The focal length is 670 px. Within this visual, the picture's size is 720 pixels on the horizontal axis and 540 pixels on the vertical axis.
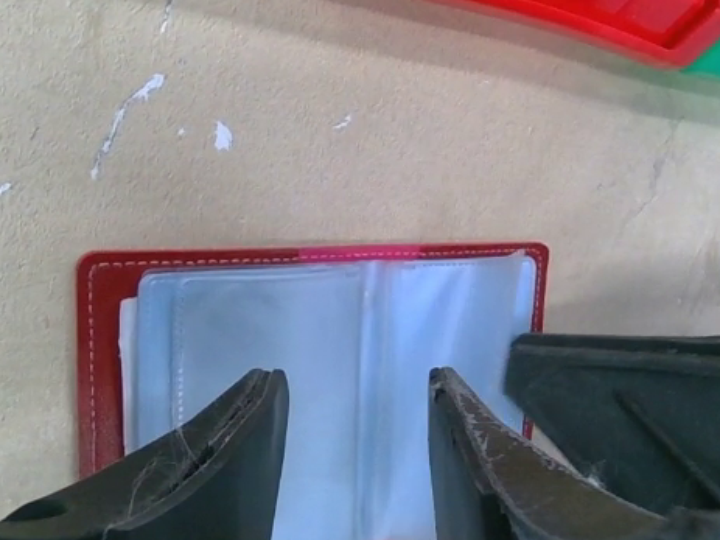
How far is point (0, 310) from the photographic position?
0.519 feet

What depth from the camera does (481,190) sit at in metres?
0.227

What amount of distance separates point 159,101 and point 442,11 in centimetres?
9.4

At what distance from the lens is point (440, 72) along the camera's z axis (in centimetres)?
21.1

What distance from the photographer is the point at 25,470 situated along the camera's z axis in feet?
0.547

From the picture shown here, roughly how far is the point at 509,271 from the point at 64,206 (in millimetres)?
144

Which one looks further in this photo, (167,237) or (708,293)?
(708,293)

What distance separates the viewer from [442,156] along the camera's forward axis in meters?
0.216

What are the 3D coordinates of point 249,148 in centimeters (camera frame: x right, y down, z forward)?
(-3.0, -3.3, 18.3)

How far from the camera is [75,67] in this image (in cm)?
15.8

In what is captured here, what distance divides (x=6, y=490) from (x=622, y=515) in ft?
0.497

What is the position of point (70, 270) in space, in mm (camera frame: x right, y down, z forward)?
(-70, 0, 165)

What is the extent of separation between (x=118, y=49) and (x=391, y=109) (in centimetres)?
7.9

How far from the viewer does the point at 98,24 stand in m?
0.159

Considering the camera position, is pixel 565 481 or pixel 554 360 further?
pixel 554 360

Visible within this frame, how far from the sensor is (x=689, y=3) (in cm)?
20.0

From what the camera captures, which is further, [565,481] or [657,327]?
[657,327]

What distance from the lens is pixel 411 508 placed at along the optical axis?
22.8cm

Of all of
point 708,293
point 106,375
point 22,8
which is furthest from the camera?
point 708,293

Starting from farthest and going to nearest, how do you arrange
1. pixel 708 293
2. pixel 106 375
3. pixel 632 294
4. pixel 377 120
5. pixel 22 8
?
pixel 708 293, pixel 632 294, pixel 377 120, pixel 106 375, pixel 22 8

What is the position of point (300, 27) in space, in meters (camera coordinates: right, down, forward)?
(-0.016, -0.067, 0.184)

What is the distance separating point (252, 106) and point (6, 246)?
70 mm

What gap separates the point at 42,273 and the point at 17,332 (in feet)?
0.049
